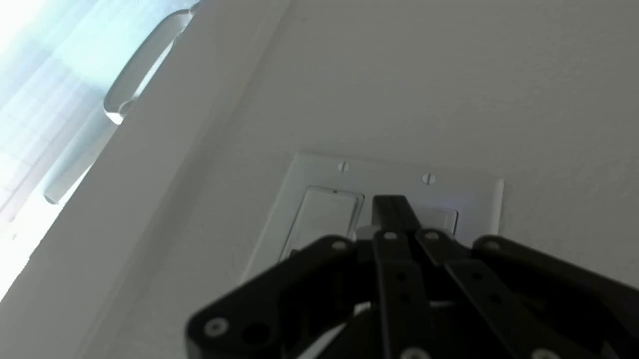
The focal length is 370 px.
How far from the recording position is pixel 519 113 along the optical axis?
0.199 m

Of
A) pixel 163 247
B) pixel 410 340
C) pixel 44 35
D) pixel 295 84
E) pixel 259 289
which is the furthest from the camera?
pixel 44 35

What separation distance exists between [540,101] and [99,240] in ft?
0.873

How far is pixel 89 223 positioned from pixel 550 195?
0.854 ft

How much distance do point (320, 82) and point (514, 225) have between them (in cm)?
15.0

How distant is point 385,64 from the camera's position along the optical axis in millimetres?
244

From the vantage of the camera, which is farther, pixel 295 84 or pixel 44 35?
pixel 44 35

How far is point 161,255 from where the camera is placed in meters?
0.210

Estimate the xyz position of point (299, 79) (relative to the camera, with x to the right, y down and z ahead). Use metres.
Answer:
(-0.016, -0.071, 0.258)

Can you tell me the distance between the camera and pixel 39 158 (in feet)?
5.054

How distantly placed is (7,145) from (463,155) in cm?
174.8

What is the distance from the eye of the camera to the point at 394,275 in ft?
0.319

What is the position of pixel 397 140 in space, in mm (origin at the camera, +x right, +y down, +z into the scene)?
(43, -23, 210)

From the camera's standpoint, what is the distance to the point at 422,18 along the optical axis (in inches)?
10.12

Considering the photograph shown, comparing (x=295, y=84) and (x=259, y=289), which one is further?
(x=295, y=84)

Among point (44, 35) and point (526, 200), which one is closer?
point (526, 200)

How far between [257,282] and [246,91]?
19.2 centimetres

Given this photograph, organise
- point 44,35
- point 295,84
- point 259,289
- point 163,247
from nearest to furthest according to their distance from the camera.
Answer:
point 259,289
point 163,247
point 295,84
point 44,35

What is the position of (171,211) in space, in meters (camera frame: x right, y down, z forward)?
(-0.092, 0.019, 0.223)

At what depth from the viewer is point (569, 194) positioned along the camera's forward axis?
170 mm

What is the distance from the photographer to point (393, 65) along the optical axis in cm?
24.1

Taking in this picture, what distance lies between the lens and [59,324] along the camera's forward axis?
0.198 metres

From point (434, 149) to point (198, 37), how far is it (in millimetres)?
219
